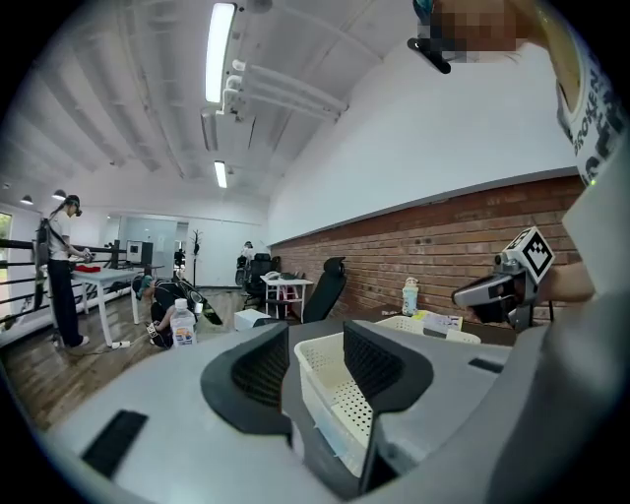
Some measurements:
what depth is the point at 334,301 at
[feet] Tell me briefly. The distance between the lens and the point at 334,301 is 3.5 feet.
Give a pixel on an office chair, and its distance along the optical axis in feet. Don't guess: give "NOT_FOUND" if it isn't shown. 325,284, 4.4 feet
